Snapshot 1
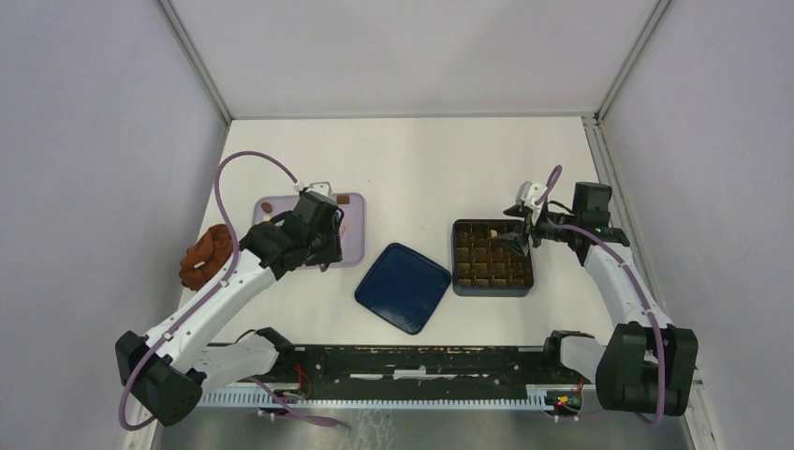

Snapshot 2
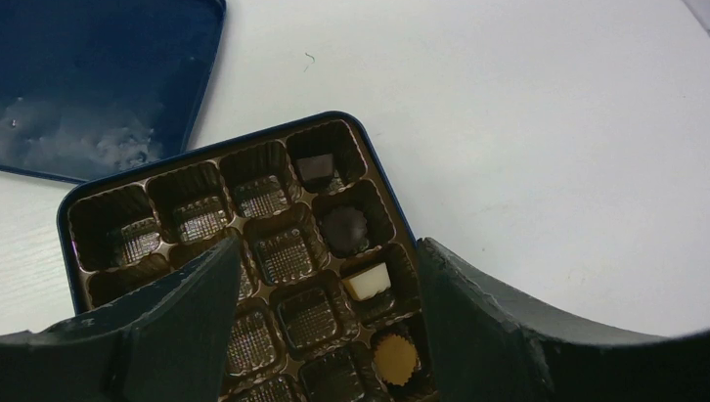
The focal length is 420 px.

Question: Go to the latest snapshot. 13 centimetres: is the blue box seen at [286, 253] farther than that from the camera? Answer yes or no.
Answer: Yes.

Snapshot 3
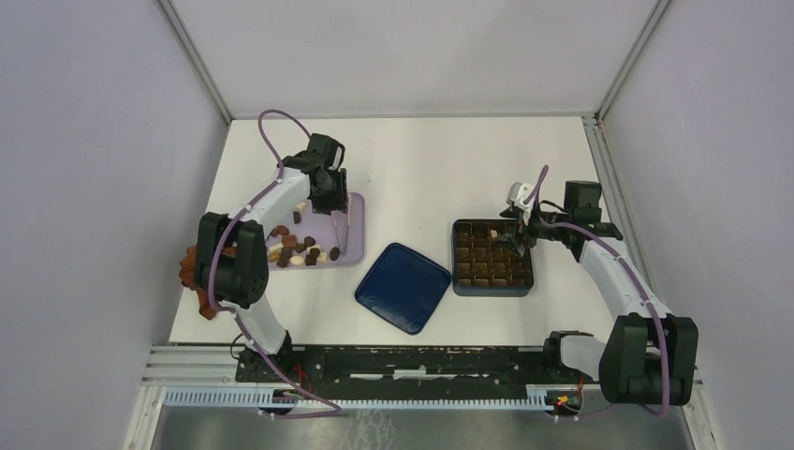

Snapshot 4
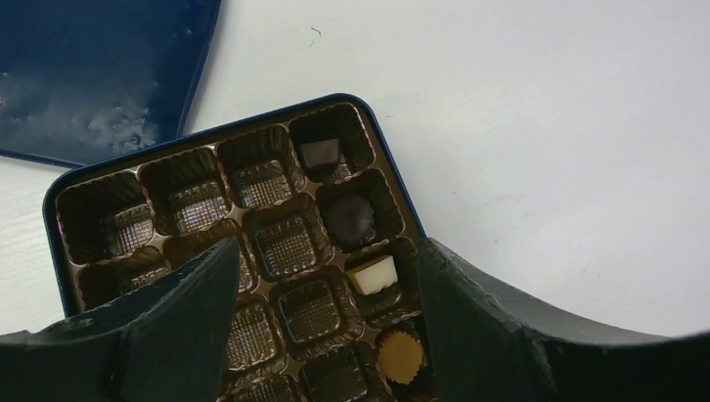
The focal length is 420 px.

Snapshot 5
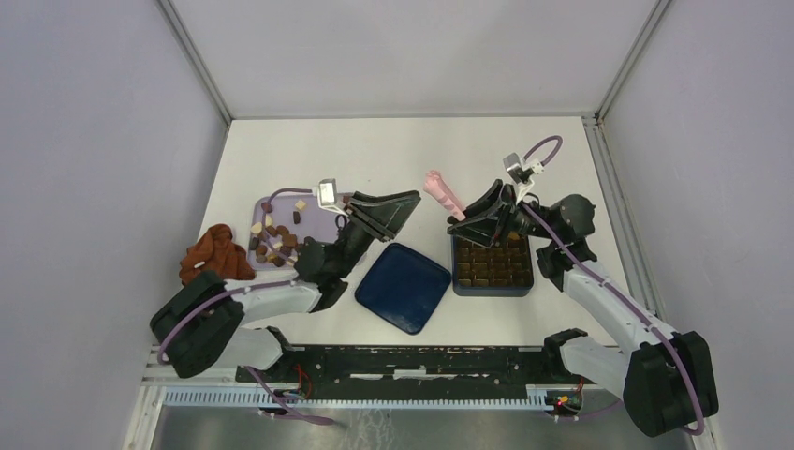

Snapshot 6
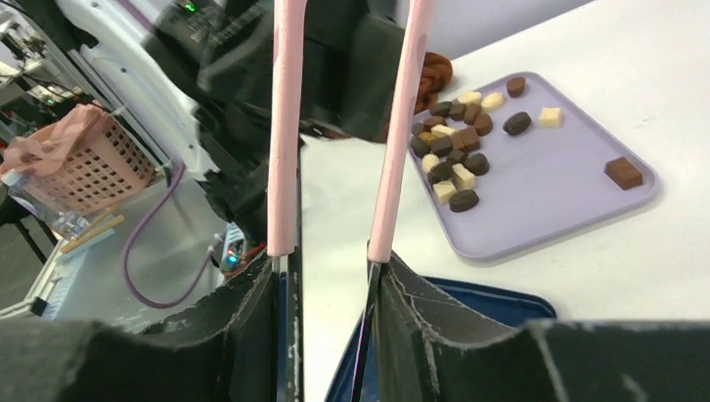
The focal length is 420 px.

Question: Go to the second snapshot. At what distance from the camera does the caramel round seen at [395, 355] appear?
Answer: 25.6 centimetres.

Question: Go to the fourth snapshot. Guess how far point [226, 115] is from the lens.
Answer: 29.0 centimetres.

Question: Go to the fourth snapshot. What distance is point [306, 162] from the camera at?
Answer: 26.3 centimetres.

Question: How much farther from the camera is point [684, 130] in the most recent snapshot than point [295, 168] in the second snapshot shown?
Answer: 20.7 centimetres.

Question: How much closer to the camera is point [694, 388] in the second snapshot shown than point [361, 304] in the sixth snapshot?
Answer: 44.3 centimetres.

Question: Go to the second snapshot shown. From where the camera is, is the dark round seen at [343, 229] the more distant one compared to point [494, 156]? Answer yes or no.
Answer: No.

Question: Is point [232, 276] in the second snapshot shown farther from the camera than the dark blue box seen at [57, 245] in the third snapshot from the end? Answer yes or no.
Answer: No.

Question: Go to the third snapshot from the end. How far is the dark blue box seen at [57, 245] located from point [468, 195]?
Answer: 25.6 centimetres.

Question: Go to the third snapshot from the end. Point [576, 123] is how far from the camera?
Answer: 34.4 centimetres.

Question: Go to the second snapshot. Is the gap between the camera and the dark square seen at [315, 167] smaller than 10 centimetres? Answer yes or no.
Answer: No.

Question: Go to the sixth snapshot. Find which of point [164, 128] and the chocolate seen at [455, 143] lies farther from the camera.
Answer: The chocolate seen at [455, 143].

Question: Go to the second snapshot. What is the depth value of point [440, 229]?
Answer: 31.7 centimetres.

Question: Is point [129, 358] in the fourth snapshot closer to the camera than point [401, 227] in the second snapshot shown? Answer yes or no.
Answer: Yes.

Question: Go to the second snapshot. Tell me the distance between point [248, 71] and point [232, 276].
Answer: 23.8 centimetres.

